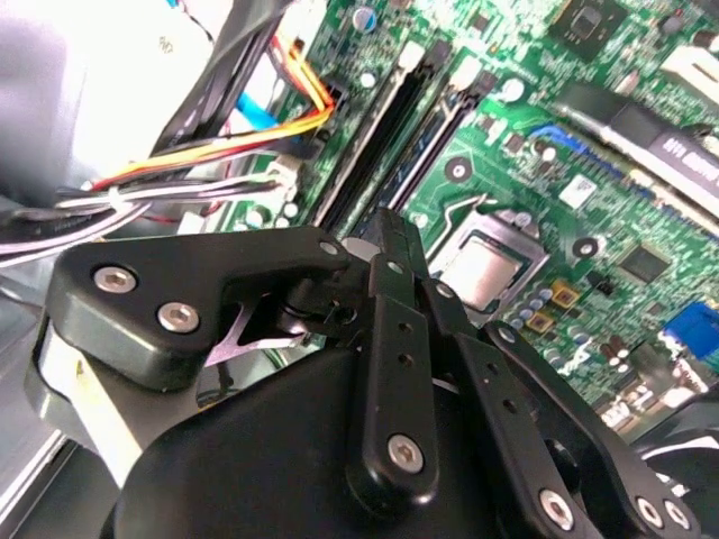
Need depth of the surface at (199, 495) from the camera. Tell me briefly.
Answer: Around 2.1 inches.
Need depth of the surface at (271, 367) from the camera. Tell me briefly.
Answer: Around 10.9 inches.
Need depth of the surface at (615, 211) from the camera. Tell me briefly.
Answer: Around 8.0 inches.
